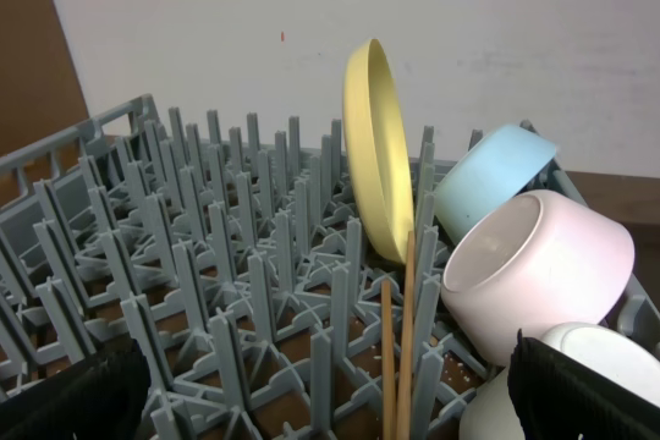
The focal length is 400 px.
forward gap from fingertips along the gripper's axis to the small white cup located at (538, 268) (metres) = 0.11
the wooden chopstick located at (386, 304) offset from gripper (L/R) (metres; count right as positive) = 0.05
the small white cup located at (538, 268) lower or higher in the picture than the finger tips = higher
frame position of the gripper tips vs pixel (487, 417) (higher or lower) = higher
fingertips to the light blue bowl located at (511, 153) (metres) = 0.27
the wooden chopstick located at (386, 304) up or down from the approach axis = down
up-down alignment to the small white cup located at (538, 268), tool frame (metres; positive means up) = -0.04
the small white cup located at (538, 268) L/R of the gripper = right
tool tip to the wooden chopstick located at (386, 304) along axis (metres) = 0.16
